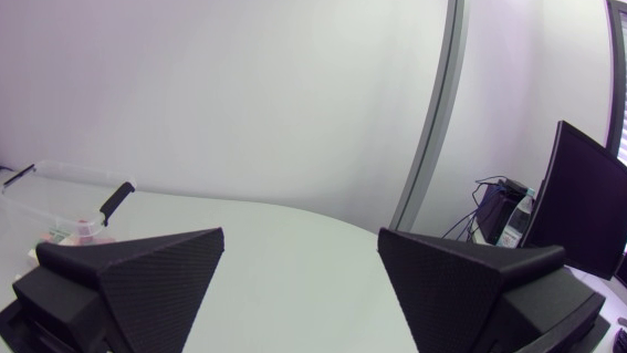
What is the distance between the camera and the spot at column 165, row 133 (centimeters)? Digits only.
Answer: 63.6
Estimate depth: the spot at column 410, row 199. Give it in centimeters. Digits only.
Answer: 70.6
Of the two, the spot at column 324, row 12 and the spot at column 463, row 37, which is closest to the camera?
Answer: spot at column 463, row 37
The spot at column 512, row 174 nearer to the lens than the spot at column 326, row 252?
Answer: Nope
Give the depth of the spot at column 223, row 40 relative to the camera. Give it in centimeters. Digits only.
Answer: 59.2
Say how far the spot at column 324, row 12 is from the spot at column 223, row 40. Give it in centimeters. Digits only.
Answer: 30.9
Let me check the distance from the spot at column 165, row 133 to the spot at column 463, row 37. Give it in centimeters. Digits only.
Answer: 89.5
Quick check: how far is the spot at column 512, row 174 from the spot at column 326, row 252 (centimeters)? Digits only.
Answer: 142.9
